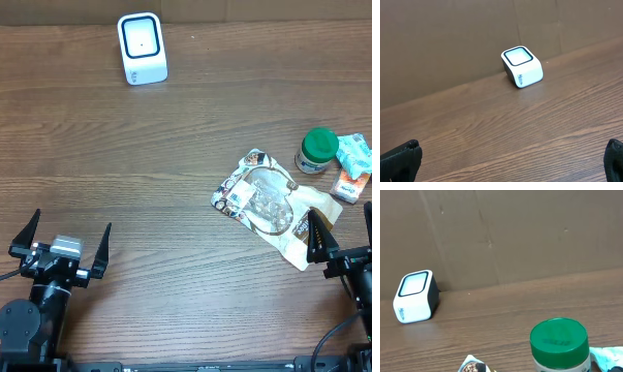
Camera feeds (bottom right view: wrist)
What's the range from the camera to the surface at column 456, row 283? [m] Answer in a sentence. The camera is 0.700 m from the surface at column 456, row 283.
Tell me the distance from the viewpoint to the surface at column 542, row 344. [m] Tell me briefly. Close to 0.265 m.
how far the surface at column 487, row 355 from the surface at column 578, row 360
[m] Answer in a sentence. My estimate is 0.184 m.
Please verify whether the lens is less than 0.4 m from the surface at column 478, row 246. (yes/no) No
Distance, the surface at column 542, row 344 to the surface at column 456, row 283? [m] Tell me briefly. Roughly 0.475 m in a straight line.
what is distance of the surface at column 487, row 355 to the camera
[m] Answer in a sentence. The depth is 0.396 m.
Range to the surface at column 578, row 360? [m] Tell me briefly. Estimated at 0.253 m.
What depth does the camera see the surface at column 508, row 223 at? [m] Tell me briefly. Estimated at 0.591 m.
